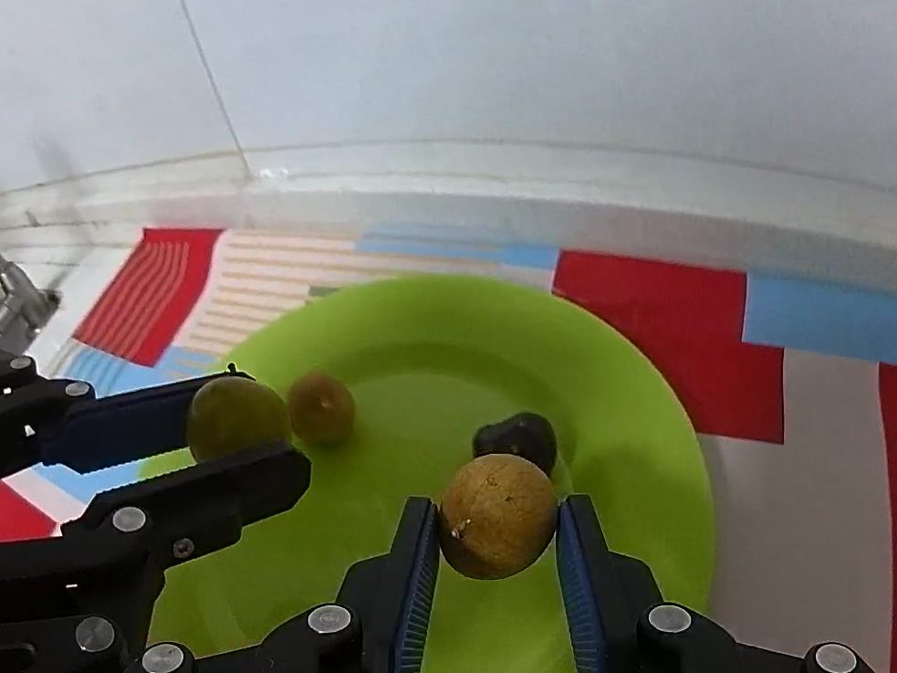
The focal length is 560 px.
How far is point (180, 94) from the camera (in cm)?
26.4
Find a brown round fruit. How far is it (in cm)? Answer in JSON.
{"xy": [501, 501], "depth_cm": 10.9}
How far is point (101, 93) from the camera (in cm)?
27.3
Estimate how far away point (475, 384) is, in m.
0.226
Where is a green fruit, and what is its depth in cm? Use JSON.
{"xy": [233, 415], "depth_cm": 13.0}
